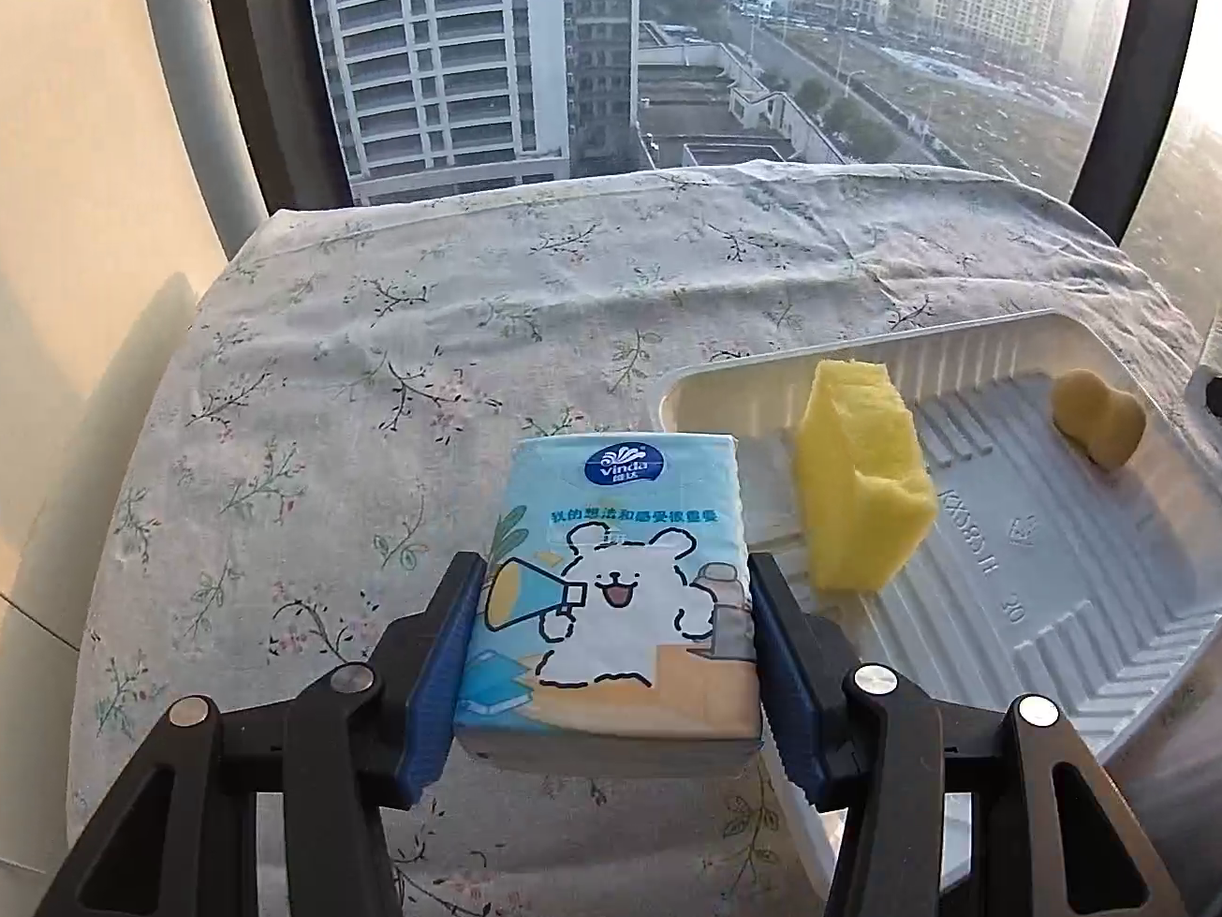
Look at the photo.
Based on the photo, is the blue tissue pack narrow enough to grip with fingers that open to 2.2 cm? True or false?

False

With respect to the yellow egg-shaped sponge at (867, 492), what is the relative position of the white tray at (1081, 584) along the camera's left/right, up/down and forward/back axes? I need it in cm.

Right: 13 cm; down: 5 cm; forward: 3 cm

Moving the white tray at (1081, 584) horizontally to reach the blue tissue pack: right or left?

Left

In image coordinates, must the yellow egg-shaped sponge move up or down to reach the blue tissue pack?

Down

To get the yellow egg-shaped sponge over to the blue tissue pack, would it have to move closer to the camera or farther from the camera?

Closer

